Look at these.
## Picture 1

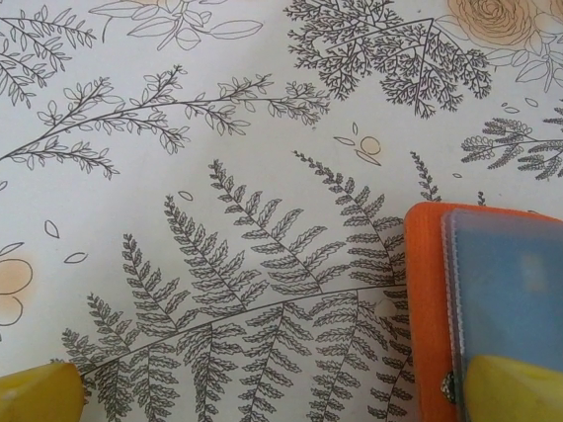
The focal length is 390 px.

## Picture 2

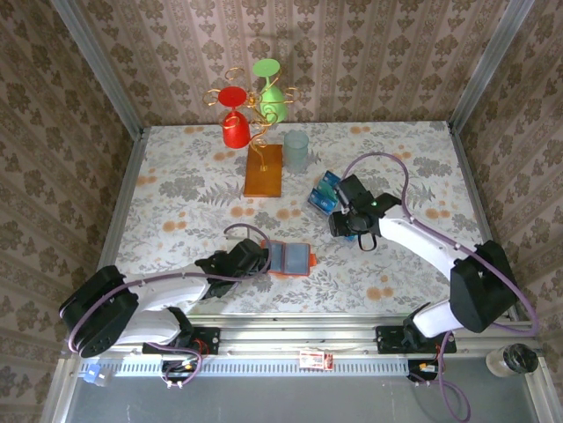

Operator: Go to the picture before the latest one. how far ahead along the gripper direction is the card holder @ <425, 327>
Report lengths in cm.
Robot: 1.2 cm
